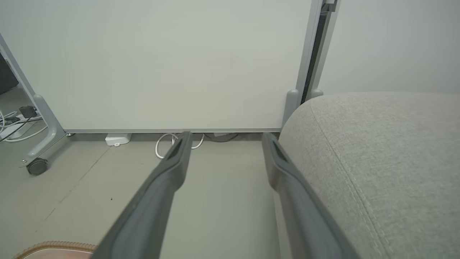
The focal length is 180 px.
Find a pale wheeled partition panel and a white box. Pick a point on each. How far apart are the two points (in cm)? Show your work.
Pale wheeled partition panel: at (162, 65), depth ≈ 55.9 cm
White box: at (118, 139), depth ≈ 74.9 cm
Gap in the image plane ≈ 35.9 cm
Depth gap = 74.9 - 55.9 = 19.0 cm
Total distance = sqrt(gap in the image plane^2 + depth gap^2) = sqrt(35.9^2 + 19.0^2) = 40.6 cm
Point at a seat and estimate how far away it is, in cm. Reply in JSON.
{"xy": [387, 151], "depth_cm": 18.5}
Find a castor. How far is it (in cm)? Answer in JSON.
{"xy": [37, 166], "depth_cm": 61.8}
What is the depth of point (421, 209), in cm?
13.2
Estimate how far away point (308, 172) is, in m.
0.235
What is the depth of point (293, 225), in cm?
6.2
